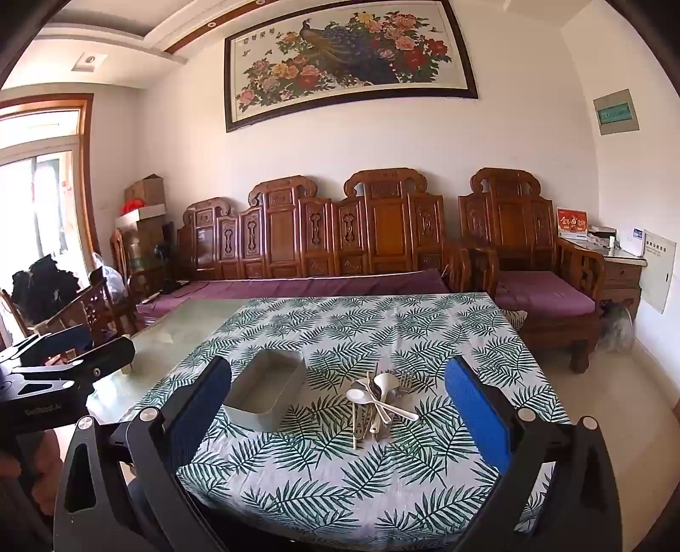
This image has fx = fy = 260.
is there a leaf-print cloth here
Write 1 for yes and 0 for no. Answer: 1
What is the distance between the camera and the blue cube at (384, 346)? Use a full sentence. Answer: There isn't a blue cube in this view.
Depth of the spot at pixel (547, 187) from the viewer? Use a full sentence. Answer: Relative to the camera, the spot at pixel (547, 187) sits at a depth of 1.3 m.
